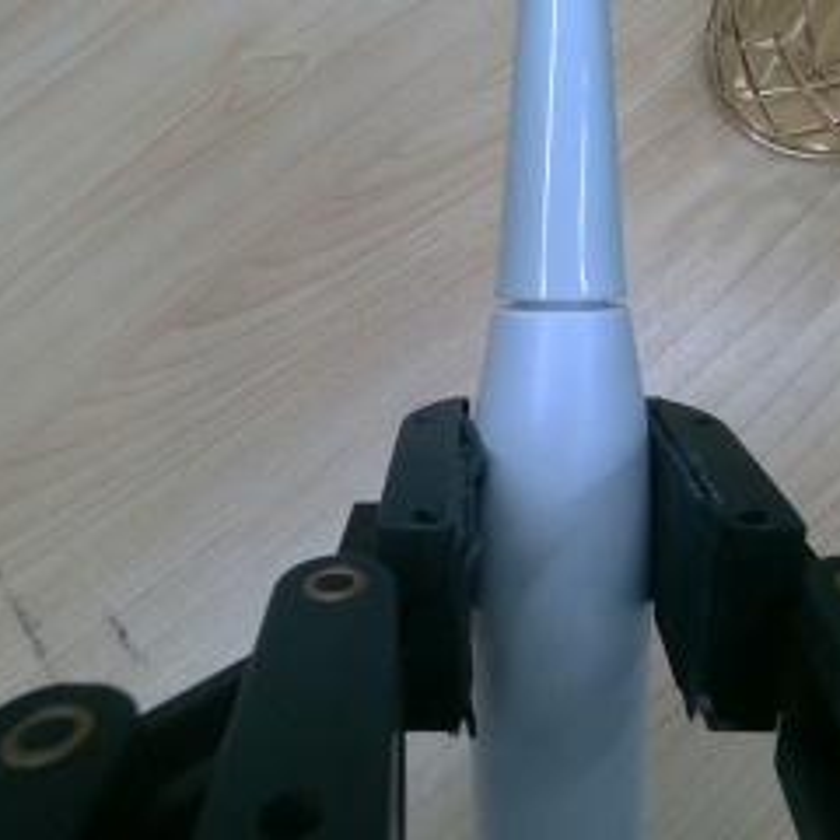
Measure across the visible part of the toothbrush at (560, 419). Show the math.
True span: about 2.1 cm
Endpoints: (477, 419), (645, 419)
Apparent span = 645 - 477 = 168 px
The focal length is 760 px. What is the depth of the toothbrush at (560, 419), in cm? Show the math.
Distance = focal length * true span / apparent span = 760 * 2.1 / 168 = 9.5 cm
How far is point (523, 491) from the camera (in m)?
0.092
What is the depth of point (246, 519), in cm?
21.1
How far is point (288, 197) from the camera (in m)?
0.236
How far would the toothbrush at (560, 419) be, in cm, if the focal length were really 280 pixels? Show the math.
Distance = focal length * true span / apparent span = 280 * 2.1 / 168 = 3.5 cm
